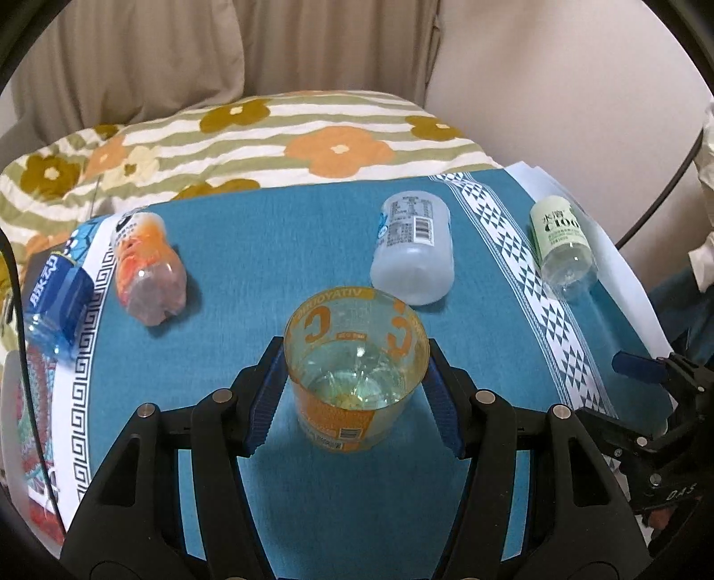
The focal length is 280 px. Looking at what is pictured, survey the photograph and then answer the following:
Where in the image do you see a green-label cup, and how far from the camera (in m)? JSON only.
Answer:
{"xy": [562, 245], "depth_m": 0.207}

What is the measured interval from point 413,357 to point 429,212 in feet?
0.407

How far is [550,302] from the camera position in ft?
0.749

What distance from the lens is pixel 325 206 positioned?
0.905 feet

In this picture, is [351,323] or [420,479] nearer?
[351,323]

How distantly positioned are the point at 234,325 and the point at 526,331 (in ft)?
0.796

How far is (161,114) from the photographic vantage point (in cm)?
90.0

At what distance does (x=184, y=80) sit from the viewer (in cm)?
80.0

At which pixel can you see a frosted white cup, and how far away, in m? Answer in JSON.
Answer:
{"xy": [413, 250], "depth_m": 0.170}

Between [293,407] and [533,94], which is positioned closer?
[293,407]

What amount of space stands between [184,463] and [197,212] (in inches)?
9.53

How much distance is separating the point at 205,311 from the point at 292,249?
0.302ft

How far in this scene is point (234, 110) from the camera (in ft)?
2.610

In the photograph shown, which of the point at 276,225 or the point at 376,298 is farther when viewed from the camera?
the point at 276,225

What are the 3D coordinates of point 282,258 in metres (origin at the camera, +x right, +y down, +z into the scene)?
(-0.062, -0.013, 0.229)

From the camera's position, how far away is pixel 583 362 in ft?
0.614

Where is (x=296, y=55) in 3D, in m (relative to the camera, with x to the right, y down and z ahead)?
(-0.267, -0.994, 0.945)

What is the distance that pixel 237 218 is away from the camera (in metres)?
0.255

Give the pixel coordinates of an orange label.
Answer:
(354, 374)

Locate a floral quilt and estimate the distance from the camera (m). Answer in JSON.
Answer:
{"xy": [267, 138], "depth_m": 0.705}

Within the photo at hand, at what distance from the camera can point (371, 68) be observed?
108.4 cm
